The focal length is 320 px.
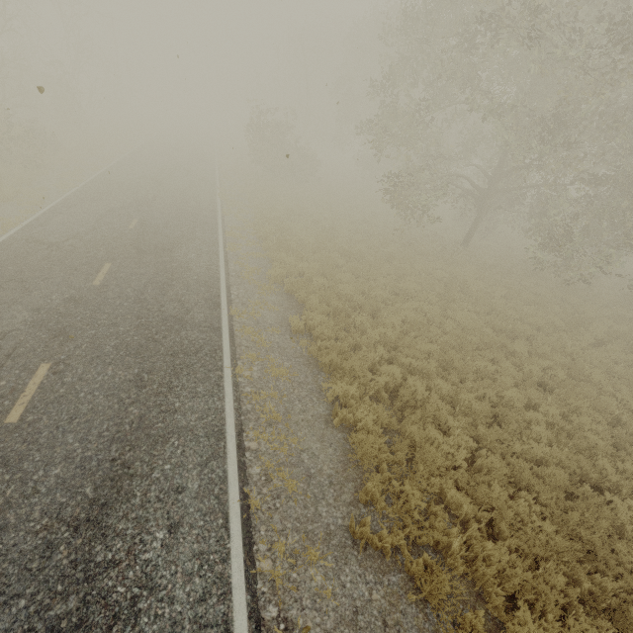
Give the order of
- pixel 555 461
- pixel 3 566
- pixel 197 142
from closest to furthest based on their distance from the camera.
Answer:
pixel 3 566 → pixel 555 461 → pixel 197 142

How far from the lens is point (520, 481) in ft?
21.7

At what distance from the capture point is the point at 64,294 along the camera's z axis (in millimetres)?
8719

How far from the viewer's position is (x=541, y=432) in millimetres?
7559

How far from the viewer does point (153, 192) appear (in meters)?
18.2

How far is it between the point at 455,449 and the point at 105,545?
6399 mm

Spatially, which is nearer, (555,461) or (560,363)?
(555,461)

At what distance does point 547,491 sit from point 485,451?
1.27 m

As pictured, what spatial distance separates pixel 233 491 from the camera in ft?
17.2

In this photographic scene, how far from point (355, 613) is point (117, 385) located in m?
5.75

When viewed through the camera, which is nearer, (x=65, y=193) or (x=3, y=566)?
(x=3, y=566)

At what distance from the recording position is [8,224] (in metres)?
12.1

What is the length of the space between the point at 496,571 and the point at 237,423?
492 cm

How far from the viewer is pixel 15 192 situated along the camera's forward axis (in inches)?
573

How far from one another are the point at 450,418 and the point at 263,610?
5160 millimetres

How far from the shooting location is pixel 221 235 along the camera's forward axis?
48.4 feet

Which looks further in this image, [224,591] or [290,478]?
[290,478]

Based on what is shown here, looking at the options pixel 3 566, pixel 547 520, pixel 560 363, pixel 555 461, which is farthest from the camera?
pixel 560 363

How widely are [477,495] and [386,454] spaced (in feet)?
6.26

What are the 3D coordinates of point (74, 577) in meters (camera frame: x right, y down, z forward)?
(-3.02, 3.25, 3.95)

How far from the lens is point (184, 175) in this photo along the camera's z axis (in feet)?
76.1

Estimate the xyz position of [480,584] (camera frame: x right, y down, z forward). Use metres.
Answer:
(2.52, 4.12, 4.88)
